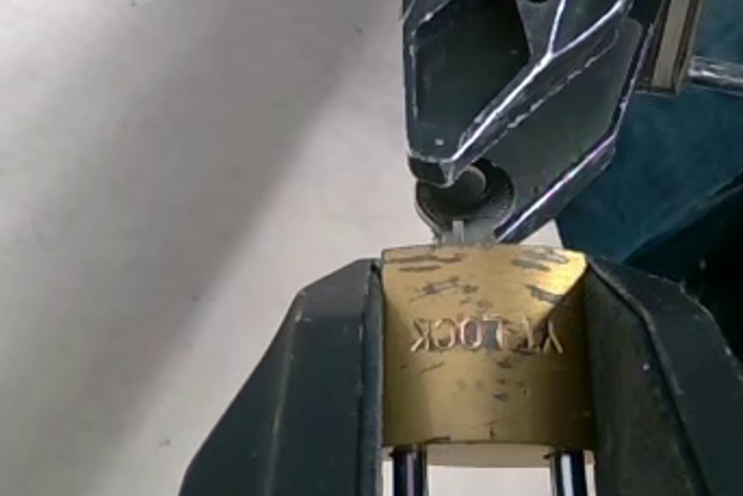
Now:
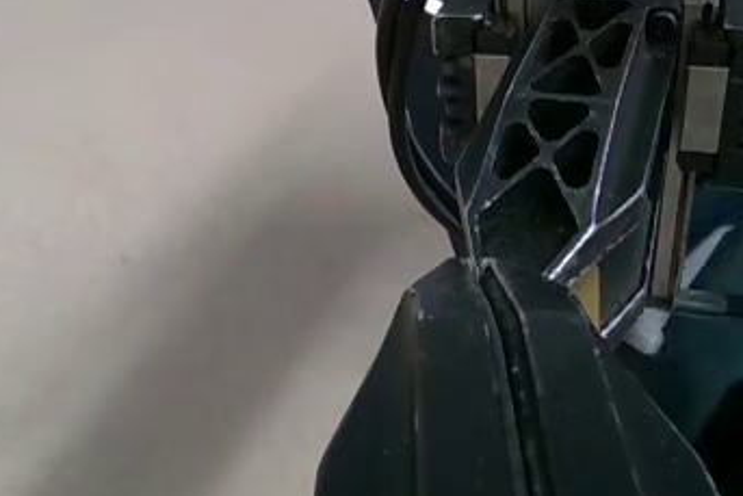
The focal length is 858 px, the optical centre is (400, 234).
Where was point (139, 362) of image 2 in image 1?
[146, 126]
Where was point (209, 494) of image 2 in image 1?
[225, 271]
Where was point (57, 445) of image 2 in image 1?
[58, 209]
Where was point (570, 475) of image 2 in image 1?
on the gripper
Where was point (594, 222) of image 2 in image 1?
moved
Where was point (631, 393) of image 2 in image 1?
on the gripper
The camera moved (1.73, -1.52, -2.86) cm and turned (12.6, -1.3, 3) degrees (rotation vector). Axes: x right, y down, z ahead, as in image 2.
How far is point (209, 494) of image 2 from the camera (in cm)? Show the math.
In image 1: (225, 271)
Lens distortion: small
Without the rotation = (225, 271) rotated by (-12.6, 1.3, -3) degrees = (247, 473)
Disparity in x = 247 − 209 = 38 px
Pixels from centre = 247 − 400 = -153 px
Depth = (focal length × move right − pixels from centre × move ahead) ÷ disparity = (858 × 1.73 − (-153) × (-2.86)) ÷ 38 = (1484.34 − 437.58) ÷ 38 = 1046.76 ÷ 38 = 27.5 cm
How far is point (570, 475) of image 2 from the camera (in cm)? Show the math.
In image 1: it moves with the camera, so can't triangulate
Depth by eye ≈ 6.2 cm
